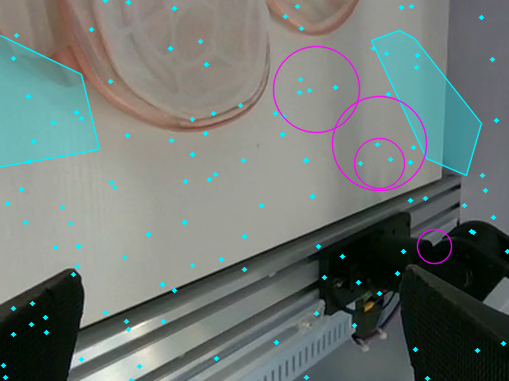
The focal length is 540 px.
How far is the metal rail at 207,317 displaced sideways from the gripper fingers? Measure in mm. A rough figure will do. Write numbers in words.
left twenty-five millimetres
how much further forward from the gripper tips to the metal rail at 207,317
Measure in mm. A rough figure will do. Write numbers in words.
one hundred twenty-two millimetres
